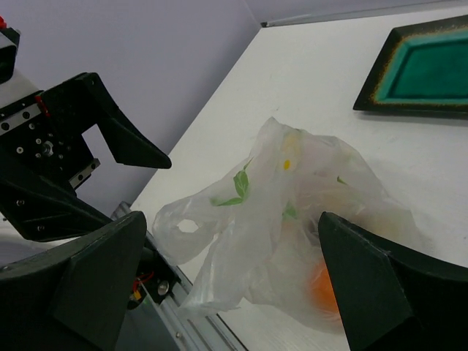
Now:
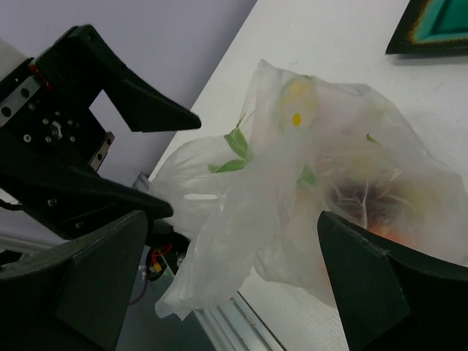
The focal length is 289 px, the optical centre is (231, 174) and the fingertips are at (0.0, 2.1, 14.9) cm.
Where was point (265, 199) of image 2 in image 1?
[259, 225]
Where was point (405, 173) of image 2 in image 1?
[368, 208]
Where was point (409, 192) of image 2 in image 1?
[371, 224]
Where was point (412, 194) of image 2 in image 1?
[374, 226]
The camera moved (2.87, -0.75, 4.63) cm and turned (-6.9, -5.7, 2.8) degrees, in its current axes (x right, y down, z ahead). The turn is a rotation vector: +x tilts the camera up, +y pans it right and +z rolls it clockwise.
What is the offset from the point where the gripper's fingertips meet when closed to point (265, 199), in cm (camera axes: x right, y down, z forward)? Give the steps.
Match in image 1: (259, 225)
Lens distortion: small
With the camera's turn undone = (259, 225) rotated by (6.9, 5.7, -2.8) degrees = (289, 188)
Parallax in x = 289 − 265 = 24 px
Pixels from centre = 289 − 231 = 58 px
Depth = (focal length × move right − pixels from centre × move ahead) ÷ parallax = (289 × 2.87 − 58 × 4.63) ÷ 24 = (829.43 − 268.54) ÷ 24 = 560.89 ÷ 24 = 23.4 cm
Right of the camera = (x − centre x) × depth ÷ focal length = (265 − 231) × 23.4 ÷ 289 = 2.8 cm
Down from the camera = (y − centre y) × depth ÷ focal length = (199 − 174) × 23.4 ÷ 289 = 2.0 cm
Offset = (right, down, depth) − fingertips = (2.8, 2.0, 23.4) − (0.0, 2.1, 14.9) = (2.8, -0.1, 8.5) cm
If I closed now, would that point be between the fingertips? no
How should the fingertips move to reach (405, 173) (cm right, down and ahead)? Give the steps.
Match in image 1: (368, 208)
Lens distortion: small
With the camera's turn undone = (368, 208) rotated by (6.9, 5.7, -2.8) degrees = (405, 166)
Parallax in y = 166 − 173 = -7 px, too small to triangulate
Estimated depth ≈ 32.7 cm
Right of the camera ≈ 19.9 cm
Down from the camera ≈ -0.1 cm
Offset = (right, down, depth) − fingertips = (19.9, -0.1, 32.7) − (0.0, 2.1, 14.9) = (19.9, -2.2, 17.8) cm
If I closed now, would that point be between the fingertips? no
